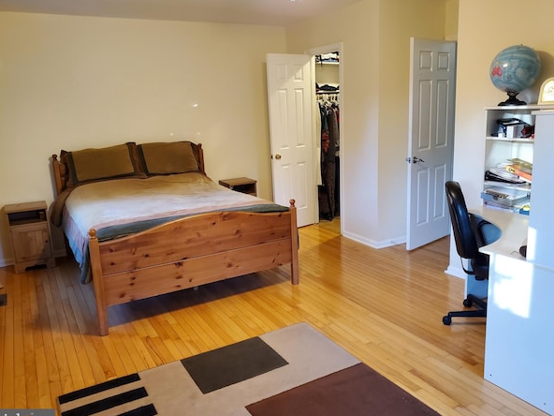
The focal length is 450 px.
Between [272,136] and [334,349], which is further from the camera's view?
[272,136]

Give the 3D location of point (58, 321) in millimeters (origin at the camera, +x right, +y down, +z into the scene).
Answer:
(-1573, 819, 3263)

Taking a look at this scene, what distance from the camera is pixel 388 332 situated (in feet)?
9.59

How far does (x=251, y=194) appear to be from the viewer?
17.7 ft

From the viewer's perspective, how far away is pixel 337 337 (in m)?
2.88

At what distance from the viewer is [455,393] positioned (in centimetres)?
228

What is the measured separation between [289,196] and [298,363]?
2.96 meters

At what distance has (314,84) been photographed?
17.5ft

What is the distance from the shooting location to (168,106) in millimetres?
5029

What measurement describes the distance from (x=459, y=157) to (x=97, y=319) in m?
2.99

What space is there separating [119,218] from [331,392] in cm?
187

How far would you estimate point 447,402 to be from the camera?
2.21m

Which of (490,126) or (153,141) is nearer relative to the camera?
(490,126)

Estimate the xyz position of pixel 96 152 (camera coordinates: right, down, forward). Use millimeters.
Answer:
(-1819, -563, 4574)

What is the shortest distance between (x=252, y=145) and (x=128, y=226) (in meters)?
2.74

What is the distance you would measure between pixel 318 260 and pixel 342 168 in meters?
1.15

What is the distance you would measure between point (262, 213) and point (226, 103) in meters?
2.28

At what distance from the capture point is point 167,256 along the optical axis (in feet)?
10.4

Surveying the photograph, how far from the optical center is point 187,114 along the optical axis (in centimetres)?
514

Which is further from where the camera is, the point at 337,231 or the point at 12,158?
the point at 337,231

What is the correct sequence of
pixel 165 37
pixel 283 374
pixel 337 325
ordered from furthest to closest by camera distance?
pixel 165 37 → pixel 337 325 → pixel 283 374

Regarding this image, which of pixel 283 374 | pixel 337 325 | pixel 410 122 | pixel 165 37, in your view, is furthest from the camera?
pixel 165 37

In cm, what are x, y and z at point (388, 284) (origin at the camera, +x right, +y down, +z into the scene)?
(92, 63, 370)
